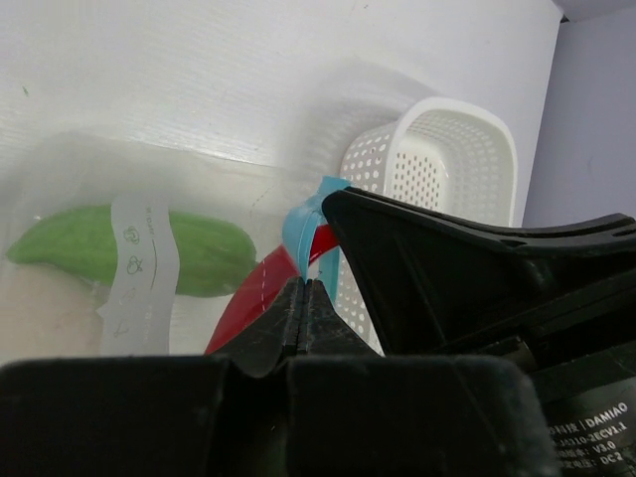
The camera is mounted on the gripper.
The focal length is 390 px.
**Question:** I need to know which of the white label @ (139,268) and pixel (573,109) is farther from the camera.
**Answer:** Pixel (573,109)

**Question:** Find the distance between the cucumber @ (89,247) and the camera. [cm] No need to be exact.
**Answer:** Roughly 26 cm

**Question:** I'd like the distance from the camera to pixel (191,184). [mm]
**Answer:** Roughly 298 mm

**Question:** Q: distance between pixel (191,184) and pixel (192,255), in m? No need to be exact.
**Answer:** Roughly 0.06 m

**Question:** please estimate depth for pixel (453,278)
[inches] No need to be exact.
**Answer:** Roughly 6 in

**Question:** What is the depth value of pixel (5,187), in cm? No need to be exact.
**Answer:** Roughly 23 cm

